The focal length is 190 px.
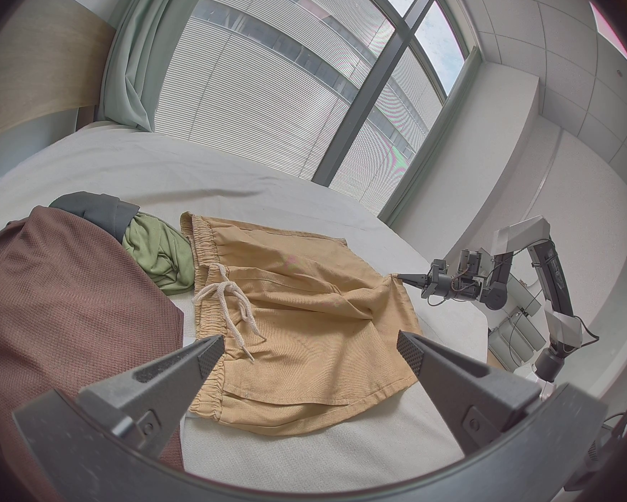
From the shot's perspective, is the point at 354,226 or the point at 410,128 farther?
the point at 410,128

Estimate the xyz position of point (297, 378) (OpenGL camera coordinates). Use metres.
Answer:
(-0.017, -0.146, -0.187)

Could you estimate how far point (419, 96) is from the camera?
4.386 feet

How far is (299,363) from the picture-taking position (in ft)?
0.680

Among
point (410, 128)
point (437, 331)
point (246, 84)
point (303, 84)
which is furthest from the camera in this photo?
point (410, 128)

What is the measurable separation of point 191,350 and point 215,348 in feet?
0.051

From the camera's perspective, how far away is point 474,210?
4.944ft

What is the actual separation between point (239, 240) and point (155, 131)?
1.063 meters

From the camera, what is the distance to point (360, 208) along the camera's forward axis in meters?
1.413

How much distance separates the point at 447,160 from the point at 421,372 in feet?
7.783

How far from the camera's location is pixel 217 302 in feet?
0.676

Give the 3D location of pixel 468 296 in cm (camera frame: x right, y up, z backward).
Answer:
(37.4, -11.1, -36.5)

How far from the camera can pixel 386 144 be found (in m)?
1.537

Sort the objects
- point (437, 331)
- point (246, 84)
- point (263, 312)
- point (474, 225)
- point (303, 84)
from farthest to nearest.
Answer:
point (474, 225) > point (303, 84) > point (246, 84) > point (437, 331) > point (263, 312)

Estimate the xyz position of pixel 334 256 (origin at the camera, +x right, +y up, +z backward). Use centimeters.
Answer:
(5.6, -1.4, -49.3)

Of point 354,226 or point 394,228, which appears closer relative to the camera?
point 354,226

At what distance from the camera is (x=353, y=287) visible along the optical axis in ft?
1.180

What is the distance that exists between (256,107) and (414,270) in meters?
1.256

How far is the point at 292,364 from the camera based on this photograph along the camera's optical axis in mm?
202

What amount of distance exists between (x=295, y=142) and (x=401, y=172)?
1.310 meters

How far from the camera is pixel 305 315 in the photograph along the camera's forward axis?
0.273 m

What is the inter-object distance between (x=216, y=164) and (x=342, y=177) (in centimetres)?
114.6
